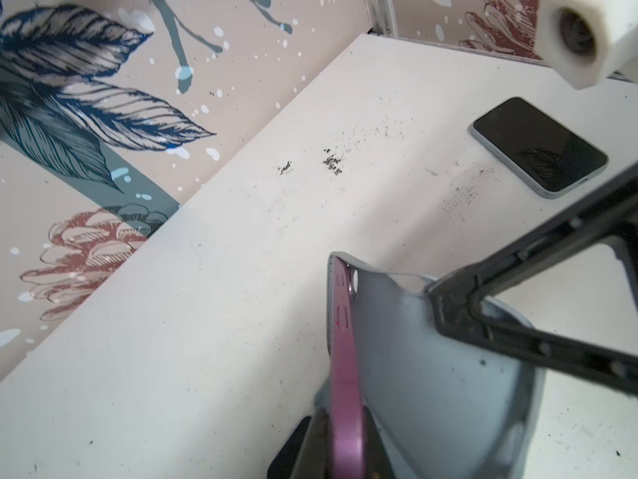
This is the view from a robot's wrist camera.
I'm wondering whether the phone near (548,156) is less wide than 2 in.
No

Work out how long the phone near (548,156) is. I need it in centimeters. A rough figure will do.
15 cm

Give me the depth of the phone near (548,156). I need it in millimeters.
339 mm

